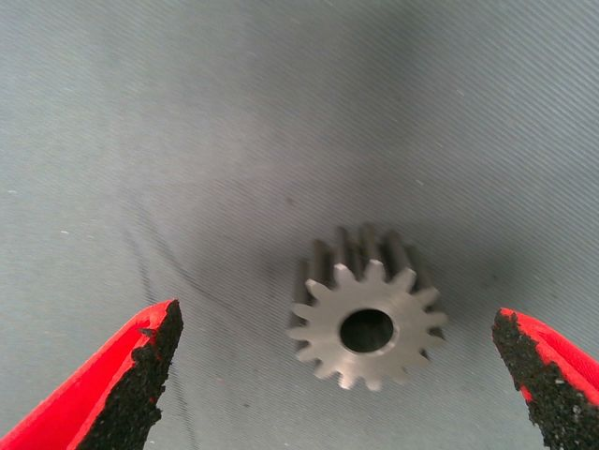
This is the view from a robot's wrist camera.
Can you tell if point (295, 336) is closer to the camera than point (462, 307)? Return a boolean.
true
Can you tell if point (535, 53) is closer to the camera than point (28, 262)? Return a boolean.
true
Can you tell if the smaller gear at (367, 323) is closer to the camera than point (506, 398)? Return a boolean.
true
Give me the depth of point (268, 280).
~12.3 centimeters
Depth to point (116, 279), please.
~12.5 centimeters
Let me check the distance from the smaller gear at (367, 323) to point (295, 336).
~2.2 centimeters
